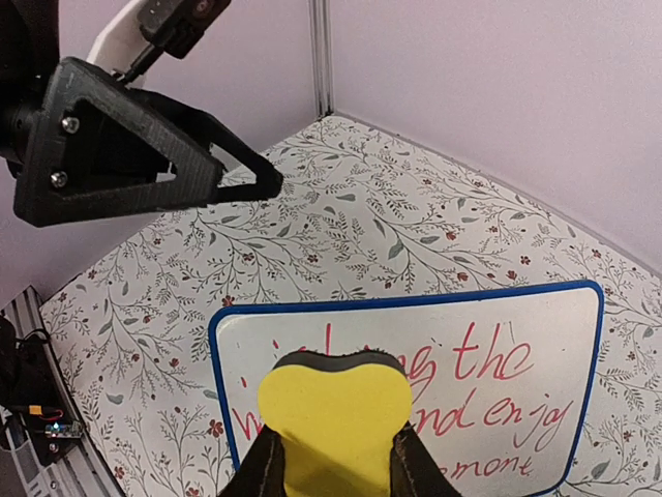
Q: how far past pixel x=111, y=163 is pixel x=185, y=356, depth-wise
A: roughly 0.239 metres
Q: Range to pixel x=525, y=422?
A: roughly 0.229 metres
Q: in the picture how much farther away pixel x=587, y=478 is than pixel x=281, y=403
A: roughly 0.172 metres
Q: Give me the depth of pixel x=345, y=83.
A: roughly 0.721 metres
